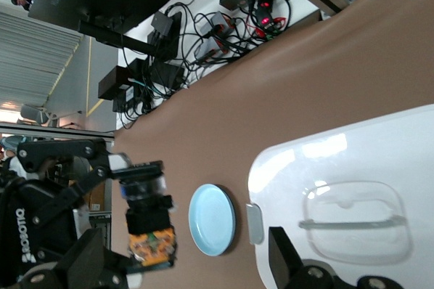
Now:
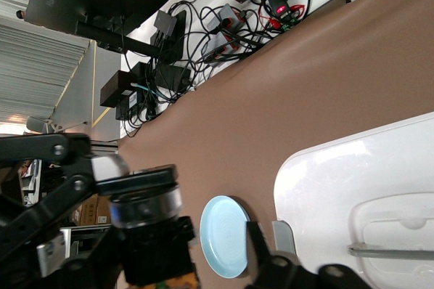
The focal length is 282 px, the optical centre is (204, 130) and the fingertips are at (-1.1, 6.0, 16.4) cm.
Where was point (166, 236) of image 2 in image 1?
[155, 206]
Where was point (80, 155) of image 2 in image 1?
[100, 153]
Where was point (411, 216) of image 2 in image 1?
[344, 199]
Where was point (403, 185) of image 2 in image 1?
[342, 175]
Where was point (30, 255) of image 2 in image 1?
[68, 216]
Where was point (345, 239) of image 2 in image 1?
[299, 217]
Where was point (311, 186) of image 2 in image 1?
[277, 175]
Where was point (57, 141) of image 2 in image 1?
[87, 144]
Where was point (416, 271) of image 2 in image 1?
[344, 239]
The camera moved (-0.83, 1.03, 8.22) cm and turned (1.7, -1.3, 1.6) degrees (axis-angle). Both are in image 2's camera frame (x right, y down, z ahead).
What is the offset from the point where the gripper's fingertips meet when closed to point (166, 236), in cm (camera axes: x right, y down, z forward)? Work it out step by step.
Same point in image 1: (155, 206)
Lens distortion: too large to triangulate
Depth by eye ≈ 13.1 cm
Right of the camera = (x - centre x) * depth / focal length = (166 - 204) * 13.1 / 282 = -1.8 cm
Down from the camera = (y - centre y) * depth / focal length = (236 - 130) * 13.1 / 282 = 4.9 cm
Offset = (right, down, depth) - fingertips = (-1.8, 4.9, 13.1) - (-1.1, 6.0, 16.4) = (-0.7, -1.1, -3.3) cm
Between the fingers? maybe
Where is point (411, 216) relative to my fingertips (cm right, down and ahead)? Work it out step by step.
Same point in image 1: (344, 199)
Lens distortion: small
With the camera's turn undone = (344, 199) rotated by (-1.7, 1.3, -1.6) degrees = (355, 205)
Parallax in x = 355 - 411 = -56 px
Pixels from centre = 355 - 204 = 151 px
Depth = (focal length * move right - pixels from centre * move ahead) / parallax = (282 * (-0.83) - 151 * 8.22) / (-56) = (-234.06 - 1241.22) / (-56) = -1475.28 / (-56) = 26.3 cm
Right of the camera ≈ 19.6 cm
Down from the camera ≈ 8.1 cm
Offset = (right, down, depth) - fingertips = (19.6, 8.1, 26.3) - (-1.1, 6.0, 16.4) = (20.7, 2.1, 9.9) cm
Between the fingers? no
